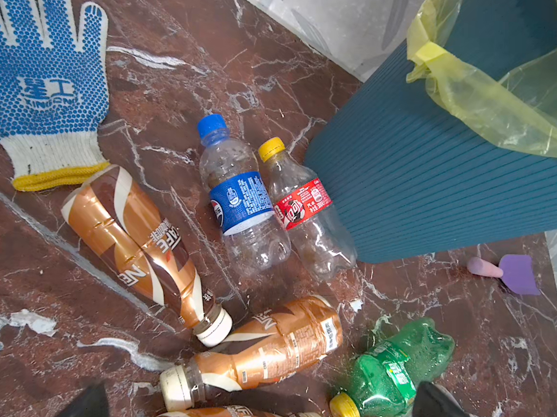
(1) If you cut the picture in two and binned the half without the blue-dotted glove, which half, left or right, did you bin?
Solution: right
(2) If only the right half of the picture were kept, would the blue-dotted glove be cropped out?
Solution: yes
